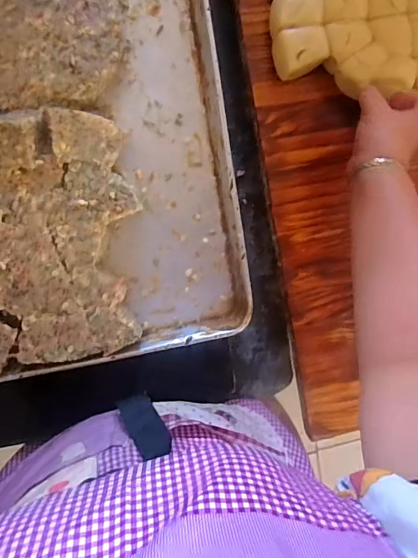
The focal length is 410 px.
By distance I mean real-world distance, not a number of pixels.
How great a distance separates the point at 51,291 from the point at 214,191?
0.241 metres

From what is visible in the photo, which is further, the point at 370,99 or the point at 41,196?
the point at 41,196

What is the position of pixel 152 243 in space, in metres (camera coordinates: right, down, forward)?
(-0.076, -0.049, 0.562)

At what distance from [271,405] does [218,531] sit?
1.556ft

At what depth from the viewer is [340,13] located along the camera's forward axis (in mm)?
461

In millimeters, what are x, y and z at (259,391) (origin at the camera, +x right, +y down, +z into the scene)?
(76, 166, 626)

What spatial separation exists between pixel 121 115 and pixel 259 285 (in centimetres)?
30.0

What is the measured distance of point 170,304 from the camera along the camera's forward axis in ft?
1.868

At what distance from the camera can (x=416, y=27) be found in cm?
47.4

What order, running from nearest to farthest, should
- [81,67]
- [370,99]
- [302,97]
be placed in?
1. [370,99]
2. [81,67]
3. [302,97]

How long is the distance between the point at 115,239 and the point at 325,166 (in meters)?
0.294

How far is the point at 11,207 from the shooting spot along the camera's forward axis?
19.09 inches

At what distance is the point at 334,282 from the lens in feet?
1.795

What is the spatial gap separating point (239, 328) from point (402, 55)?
1.301 feet

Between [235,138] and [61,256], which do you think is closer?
[61,256]

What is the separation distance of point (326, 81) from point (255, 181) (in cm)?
16.1

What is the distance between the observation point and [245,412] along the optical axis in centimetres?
57.9

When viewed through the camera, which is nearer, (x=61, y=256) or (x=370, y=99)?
(x=370, y=99)

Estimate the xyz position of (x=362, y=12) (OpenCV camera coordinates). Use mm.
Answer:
(186, -324, 462)

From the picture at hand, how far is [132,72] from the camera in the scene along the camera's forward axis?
1.712 ft

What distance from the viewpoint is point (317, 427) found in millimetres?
571

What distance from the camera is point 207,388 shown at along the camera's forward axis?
0.666 meters

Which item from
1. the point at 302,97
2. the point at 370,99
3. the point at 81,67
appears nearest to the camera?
the point at 370,99
